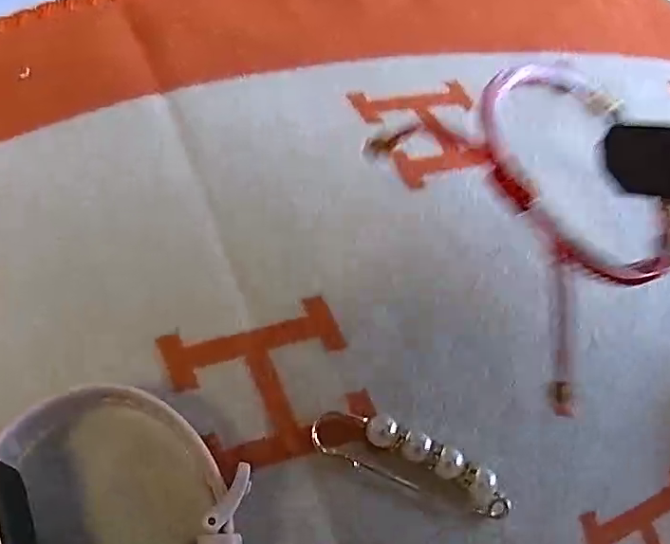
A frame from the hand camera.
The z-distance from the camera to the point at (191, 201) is 16.3 cm.
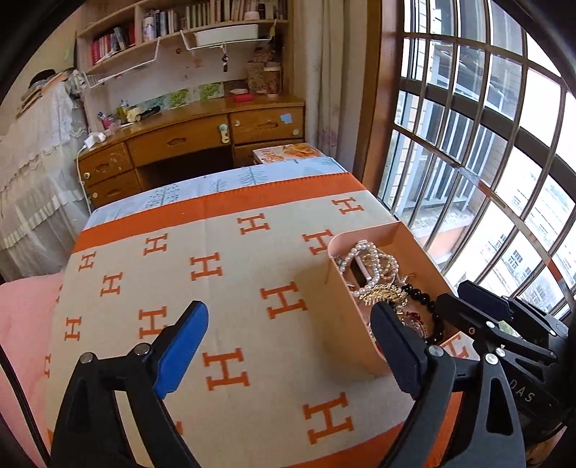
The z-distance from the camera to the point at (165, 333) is 8.1 cm.
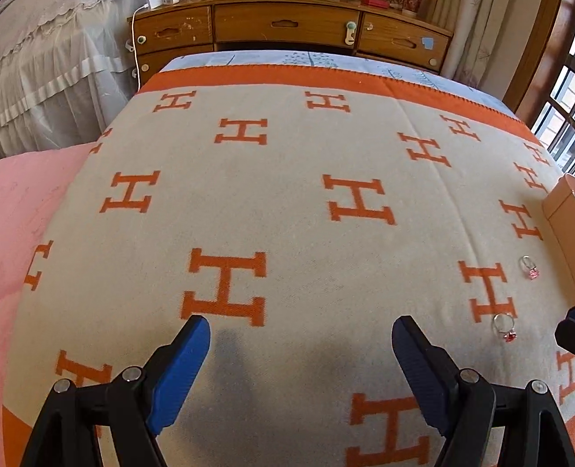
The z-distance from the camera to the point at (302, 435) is 10.1 cm.
